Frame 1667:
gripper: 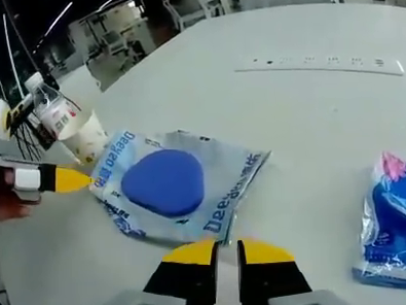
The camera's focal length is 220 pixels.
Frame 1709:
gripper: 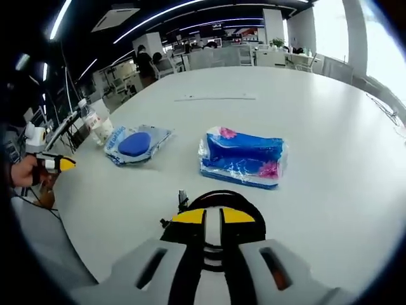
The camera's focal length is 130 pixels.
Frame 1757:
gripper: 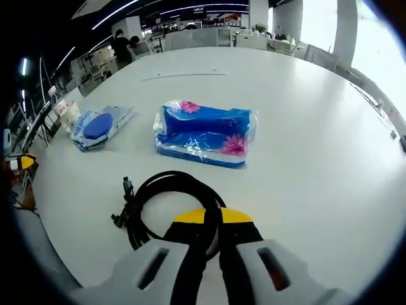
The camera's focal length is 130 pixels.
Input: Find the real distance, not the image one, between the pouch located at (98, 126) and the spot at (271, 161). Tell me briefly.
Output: About 0.35 m.
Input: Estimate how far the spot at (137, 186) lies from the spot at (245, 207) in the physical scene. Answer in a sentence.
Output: That's roughly 0.14 m.
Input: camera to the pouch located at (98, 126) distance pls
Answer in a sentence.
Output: It's 0.23 m away.
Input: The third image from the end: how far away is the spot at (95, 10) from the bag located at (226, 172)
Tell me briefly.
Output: 5.55 m or so.
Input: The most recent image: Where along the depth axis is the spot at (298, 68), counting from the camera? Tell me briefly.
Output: Looks like 0.48 m.
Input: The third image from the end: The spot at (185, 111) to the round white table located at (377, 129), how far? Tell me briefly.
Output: 0.28 m or so.
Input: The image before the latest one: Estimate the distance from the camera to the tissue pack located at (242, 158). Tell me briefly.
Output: Estimated at 0.21 m.
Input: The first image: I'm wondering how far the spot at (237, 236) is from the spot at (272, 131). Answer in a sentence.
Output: I'd say 0.13 m.
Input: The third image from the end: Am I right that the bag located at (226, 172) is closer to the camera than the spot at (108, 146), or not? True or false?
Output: True
